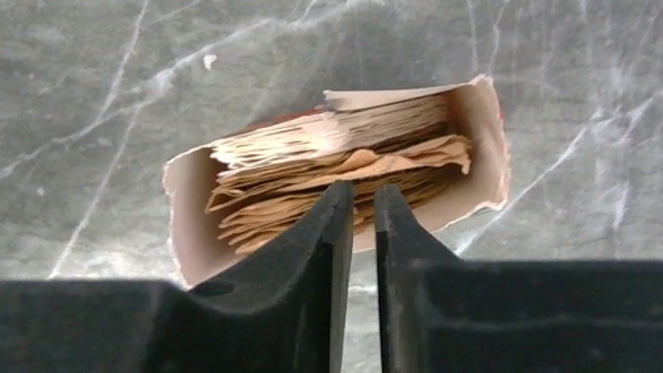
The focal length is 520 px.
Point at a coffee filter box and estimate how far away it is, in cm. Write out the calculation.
Pixel: (434, 141)
Edge pixels: (171, 205), (505, 139)
Size in pixels = √((505 − 171)² + (205 − 139)²) = 340 px
Actual size ≈ 14.1 cm
Distance = focal length × actual size ÷ size in pixels = 520 × 14.1 ÷ 340 = 21.6 cm
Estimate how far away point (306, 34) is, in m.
0.330
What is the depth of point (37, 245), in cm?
33.9
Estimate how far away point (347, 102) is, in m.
0.217
